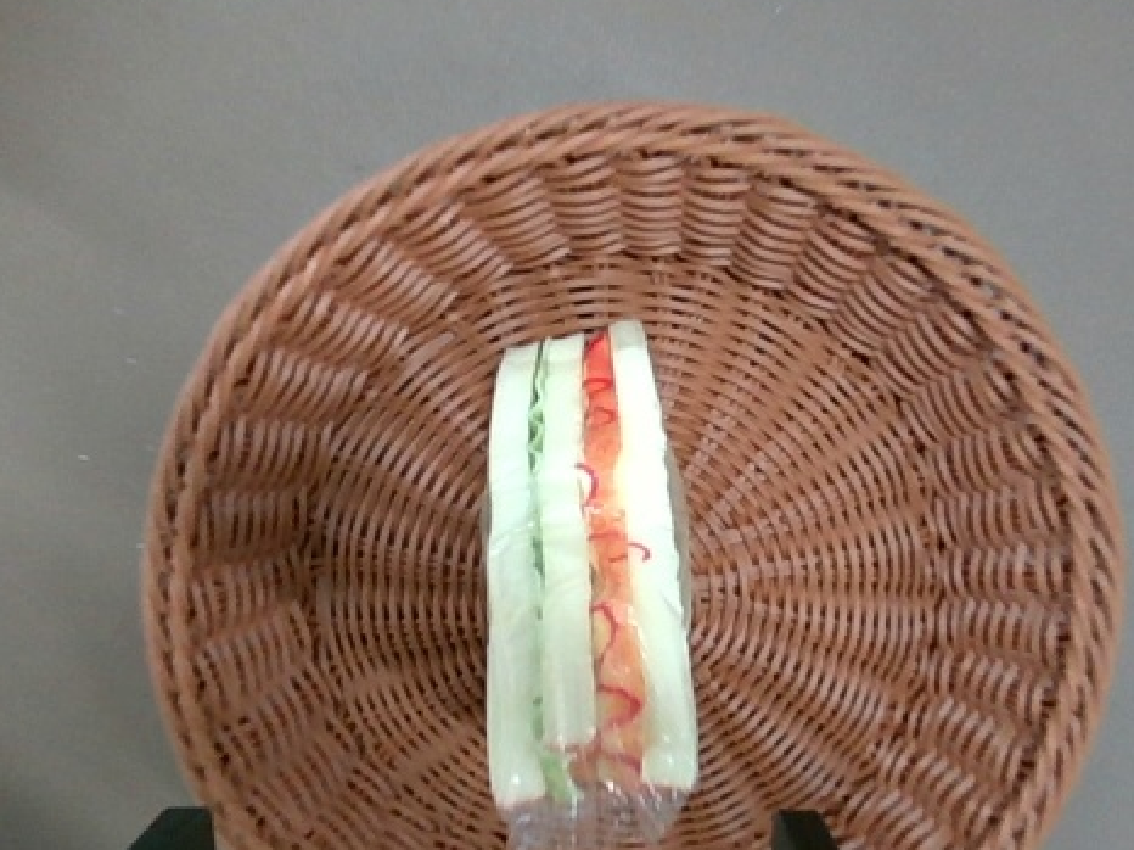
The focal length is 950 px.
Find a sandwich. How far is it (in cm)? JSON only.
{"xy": [590, 583], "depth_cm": 23.6}
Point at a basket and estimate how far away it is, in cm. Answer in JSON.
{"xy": [908, 658], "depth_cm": 32.6}
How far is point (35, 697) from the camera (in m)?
0.34
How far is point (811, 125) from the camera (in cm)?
31.7
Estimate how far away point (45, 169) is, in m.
0.32
